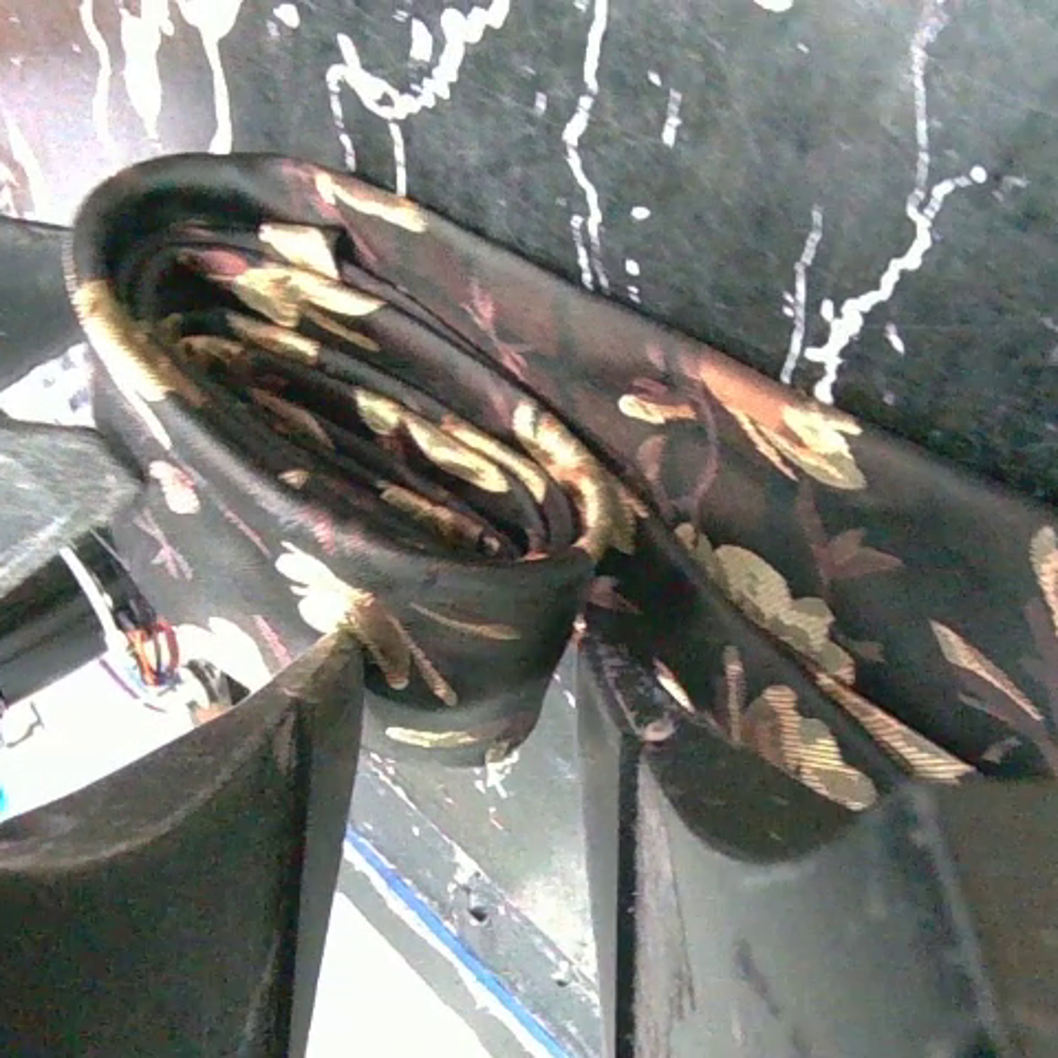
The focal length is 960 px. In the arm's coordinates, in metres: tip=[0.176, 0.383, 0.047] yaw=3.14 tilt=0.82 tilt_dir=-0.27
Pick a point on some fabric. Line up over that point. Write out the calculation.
Fabric: at (468, 468)
Going straight down, the gripper lands at: (462, 651)
Gap right in the picture ≈ -0.010 m
Gap up in the picture ≈ 0.024 m
Picture right, in the arm's axes = (cos(yaw), sin(yaw)) = (cos(3.14), sin(3.14)) = (-1.000, 0.002)
Picture up, in the arm's axes = (-sin(yaw), cos(yaw)) = (-0.002, -1.000)
Move = gap right · picture right + gap up · picture up = -0.010 · (-1.000, 0.002) + 0.024 · (-0.002, -1.000) = (0.010, -0.024) m
Goal = tip + move = (0.176, 0.383) + (0.010, -0.024) = (0.186, 0.359) m
Distance to move = √(0.010² + (-0.024)²) = 0.026 m
Lined up before the move (within 0.02 m)? 0.026 ≥ 0.02, so no
